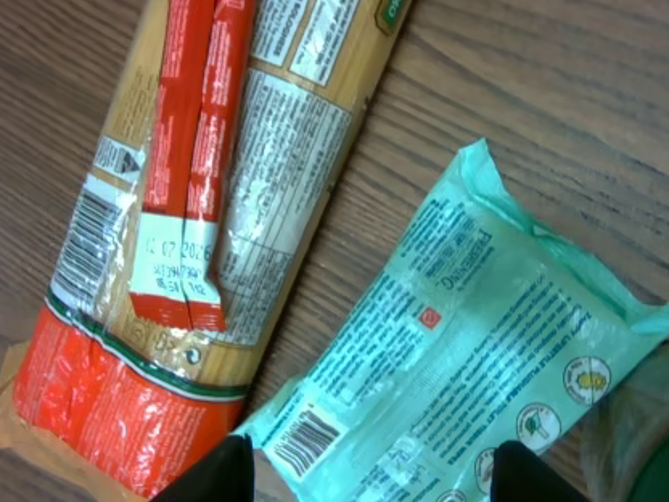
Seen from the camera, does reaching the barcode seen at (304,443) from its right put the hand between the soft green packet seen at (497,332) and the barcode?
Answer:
Yes
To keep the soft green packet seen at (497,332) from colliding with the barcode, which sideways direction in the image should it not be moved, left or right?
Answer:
Left
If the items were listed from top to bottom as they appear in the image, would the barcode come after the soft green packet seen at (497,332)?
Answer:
Yes
